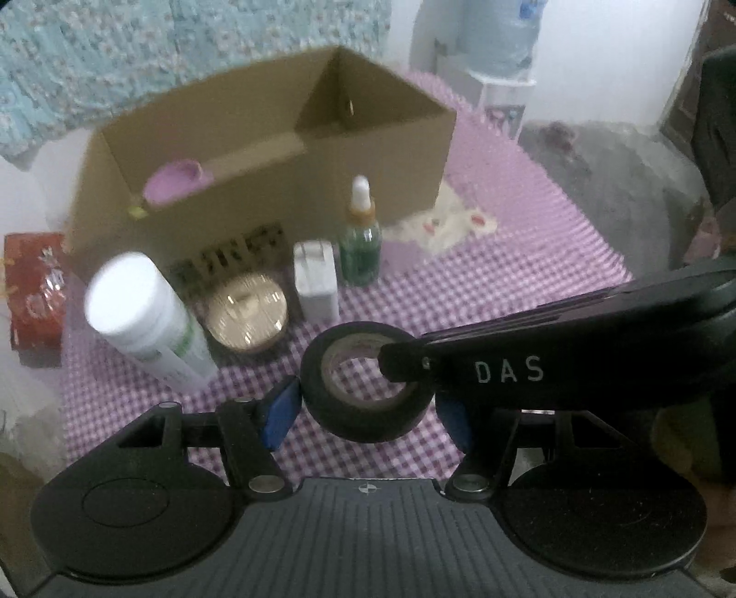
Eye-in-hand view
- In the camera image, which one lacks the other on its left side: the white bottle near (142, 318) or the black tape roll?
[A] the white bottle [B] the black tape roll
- A
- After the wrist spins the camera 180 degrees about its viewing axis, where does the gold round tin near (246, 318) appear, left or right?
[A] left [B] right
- B
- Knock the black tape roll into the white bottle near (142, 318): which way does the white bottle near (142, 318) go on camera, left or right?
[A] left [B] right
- A
